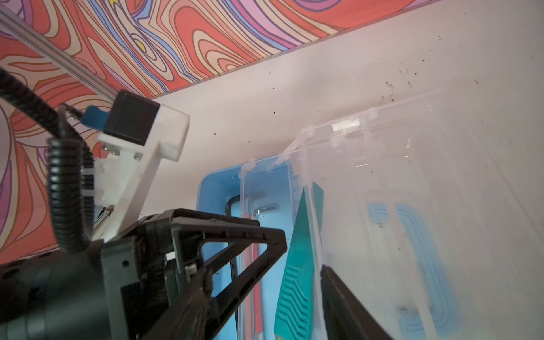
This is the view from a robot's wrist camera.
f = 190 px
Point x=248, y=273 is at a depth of 13.0 centimetres.
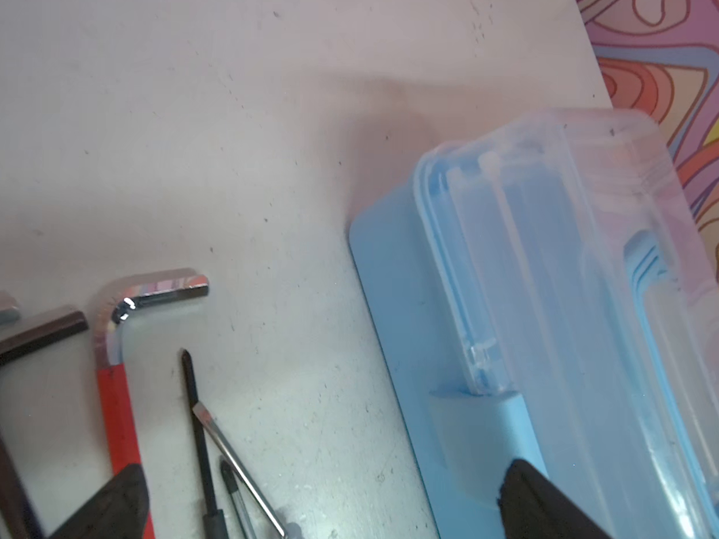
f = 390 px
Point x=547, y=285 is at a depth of 16.8 centimetres.
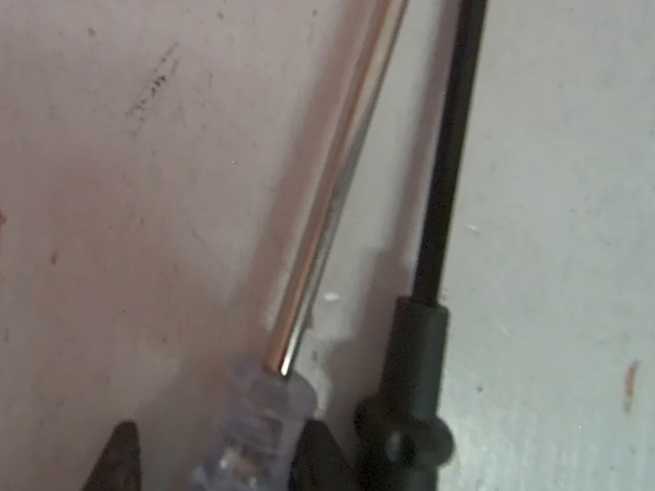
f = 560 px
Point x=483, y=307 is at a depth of 11.7 centimetres.
